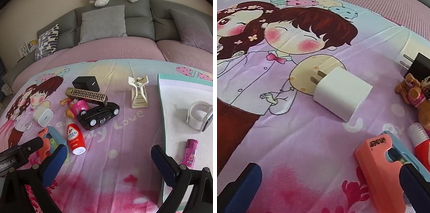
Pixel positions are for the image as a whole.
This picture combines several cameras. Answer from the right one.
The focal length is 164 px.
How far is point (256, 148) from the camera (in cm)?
12.6
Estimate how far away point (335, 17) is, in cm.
24.8
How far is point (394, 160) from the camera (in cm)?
12.8
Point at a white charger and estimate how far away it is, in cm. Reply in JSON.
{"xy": [342, 97], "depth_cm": 14.2}
